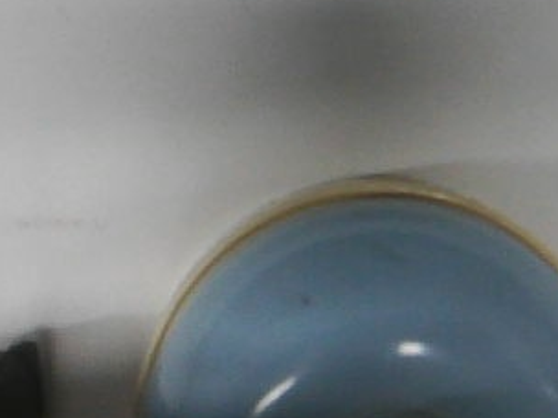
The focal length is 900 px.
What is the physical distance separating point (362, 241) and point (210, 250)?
1.19 inches

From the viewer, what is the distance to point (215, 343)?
101mm

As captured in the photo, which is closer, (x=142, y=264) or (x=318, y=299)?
(x=318, y=299)

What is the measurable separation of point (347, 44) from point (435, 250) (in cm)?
4.2

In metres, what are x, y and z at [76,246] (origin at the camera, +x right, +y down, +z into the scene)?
(-0.029, 0.005, 0.133)

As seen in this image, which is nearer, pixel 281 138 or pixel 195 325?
pixel 195 325

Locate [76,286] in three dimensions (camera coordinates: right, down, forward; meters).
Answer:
(-0.029, 0.011, 0.133)

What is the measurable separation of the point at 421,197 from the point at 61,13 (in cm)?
5.8

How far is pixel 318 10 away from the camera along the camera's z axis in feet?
0.429

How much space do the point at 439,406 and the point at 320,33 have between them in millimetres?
61

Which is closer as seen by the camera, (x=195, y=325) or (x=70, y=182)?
(x=195, y=325)

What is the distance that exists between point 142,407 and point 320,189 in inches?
1.47

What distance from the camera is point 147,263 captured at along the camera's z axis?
0.435 ft

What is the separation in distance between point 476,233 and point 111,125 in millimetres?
56

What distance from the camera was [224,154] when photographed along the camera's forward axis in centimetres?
13.2

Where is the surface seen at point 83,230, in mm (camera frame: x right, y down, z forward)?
(-28, 3, 133)

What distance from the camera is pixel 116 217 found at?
132mm

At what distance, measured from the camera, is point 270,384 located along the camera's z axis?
9.7cm

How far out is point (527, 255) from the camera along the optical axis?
108 millimetres

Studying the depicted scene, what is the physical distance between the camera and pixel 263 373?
0.320 ft

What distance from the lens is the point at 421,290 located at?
0.098 metres
